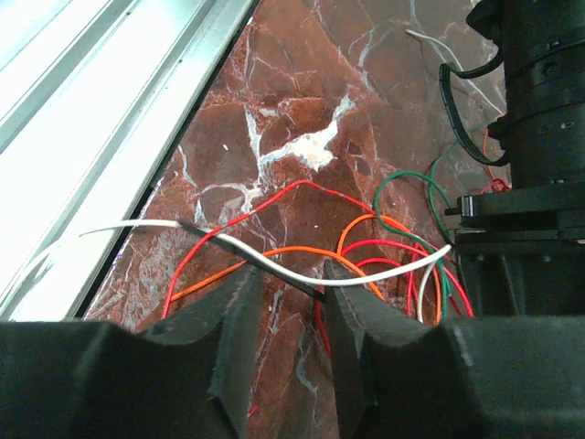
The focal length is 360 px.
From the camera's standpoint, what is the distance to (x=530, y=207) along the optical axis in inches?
5.80

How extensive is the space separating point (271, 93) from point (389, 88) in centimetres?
9.9

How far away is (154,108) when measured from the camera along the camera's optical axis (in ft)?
0.502

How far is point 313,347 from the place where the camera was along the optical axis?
0.157 m

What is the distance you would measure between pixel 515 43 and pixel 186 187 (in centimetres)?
16.5

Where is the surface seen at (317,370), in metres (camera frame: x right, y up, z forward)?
(0.010, -0.064, 0.155)

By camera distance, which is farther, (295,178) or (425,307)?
(425,307)

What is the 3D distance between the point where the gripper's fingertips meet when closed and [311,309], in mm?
29

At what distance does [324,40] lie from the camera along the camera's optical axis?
225mm

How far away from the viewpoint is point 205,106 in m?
0.166

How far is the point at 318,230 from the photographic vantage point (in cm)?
17.8

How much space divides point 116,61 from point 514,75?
0.589ft

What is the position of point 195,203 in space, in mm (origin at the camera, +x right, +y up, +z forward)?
(-42, 8, 150)

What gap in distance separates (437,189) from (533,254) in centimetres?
8.6

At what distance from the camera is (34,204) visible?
0.395ft

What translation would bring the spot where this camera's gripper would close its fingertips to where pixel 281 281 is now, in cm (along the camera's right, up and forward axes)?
(0.0, -0.8, 1.1)

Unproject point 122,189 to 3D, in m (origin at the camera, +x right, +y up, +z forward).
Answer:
(-0.066, 0.012, 0.137)

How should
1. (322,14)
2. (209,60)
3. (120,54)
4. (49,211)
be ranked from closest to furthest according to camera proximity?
(49,211)
(120,54)
(209,60)
(322,14)

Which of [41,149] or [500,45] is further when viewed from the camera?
[500,45]

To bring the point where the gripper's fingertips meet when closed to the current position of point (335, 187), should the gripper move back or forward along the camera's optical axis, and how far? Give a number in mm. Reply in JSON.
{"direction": "forward", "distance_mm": 43}

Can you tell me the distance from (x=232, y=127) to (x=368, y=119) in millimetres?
94

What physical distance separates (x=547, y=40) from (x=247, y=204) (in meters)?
0.148

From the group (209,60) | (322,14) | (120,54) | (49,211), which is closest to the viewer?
(49,211)

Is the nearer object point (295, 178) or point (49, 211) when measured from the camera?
point (49, 211)

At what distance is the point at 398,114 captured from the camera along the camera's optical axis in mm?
241

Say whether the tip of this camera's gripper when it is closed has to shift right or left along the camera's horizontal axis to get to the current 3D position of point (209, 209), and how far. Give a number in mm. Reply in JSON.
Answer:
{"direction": "left", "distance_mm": 30}

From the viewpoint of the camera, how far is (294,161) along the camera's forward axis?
0.601 feet
